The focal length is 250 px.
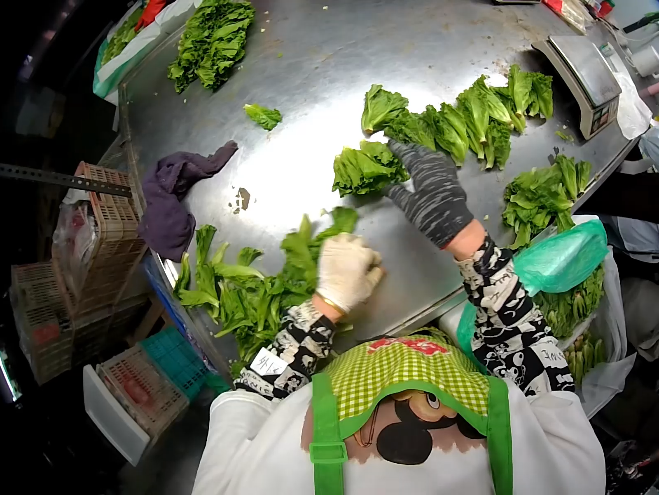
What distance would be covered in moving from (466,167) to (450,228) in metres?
0.24

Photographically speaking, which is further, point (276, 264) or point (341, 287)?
point (276, 264)

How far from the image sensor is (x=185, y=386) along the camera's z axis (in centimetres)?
104.1

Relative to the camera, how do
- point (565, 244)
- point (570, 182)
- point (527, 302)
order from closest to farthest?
point (527, 302)
point (565, 244)
point (570, 182)

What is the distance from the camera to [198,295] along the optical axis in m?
0.47

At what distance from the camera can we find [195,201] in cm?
49.4

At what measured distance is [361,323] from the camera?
0.47m

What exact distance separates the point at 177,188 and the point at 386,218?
0.44 metres

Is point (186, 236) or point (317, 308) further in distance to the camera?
point (186, 236)

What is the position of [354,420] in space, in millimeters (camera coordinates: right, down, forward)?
(19, 160, 194)

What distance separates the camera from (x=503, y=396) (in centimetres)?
17.6

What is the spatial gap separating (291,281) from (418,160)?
12.14 inches

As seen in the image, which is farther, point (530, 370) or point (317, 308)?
point (317, 308)

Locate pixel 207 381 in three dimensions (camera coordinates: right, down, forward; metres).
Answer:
(-0.711, 0.742, 1.164)

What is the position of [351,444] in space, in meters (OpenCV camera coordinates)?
(0.013, 0.175, 0.174)

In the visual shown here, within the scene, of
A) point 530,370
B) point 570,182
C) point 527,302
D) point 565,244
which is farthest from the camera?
point 570,182

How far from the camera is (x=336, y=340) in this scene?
47.4 centimetres

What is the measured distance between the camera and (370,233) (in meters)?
0.46

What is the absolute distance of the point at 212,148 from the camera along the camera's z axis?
1.571 ft

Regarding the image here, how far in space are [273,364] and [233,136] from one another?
0.45m

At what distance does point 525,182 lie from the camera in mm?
401

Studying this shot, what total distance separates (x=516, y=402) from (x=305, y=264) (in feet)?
1.27

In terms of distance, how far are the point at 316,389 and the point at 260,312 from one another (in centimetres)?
22.8
